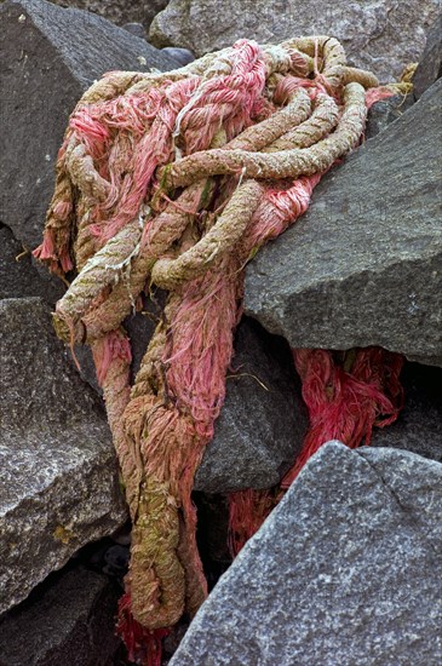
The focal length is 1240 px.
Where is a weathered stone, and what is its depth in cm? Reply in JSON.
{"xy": [256, 418], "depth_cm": 216.0}
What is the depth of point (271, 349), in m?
2.27
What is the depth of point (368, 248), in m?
2.03
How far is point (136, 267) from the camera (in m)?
2.16
